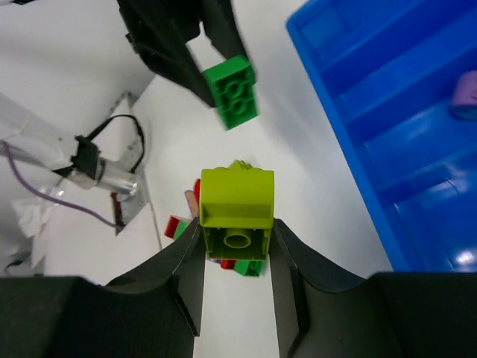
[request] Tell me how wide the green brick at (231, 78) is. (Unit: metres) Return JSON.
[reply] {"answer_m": 0.031}
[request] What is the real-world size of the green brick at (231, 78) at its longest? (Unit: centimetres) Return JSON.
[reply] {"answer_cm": 5.0}
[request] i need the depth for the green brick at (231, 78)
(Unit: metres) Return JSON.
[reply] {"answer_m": 0.213}
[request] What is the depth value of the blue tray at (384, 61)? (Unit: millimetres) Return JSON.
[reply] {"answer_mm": 359}
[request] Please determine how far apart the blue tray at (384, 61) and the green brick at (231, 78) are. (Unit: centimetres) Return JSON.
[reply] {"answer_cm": 24.6}
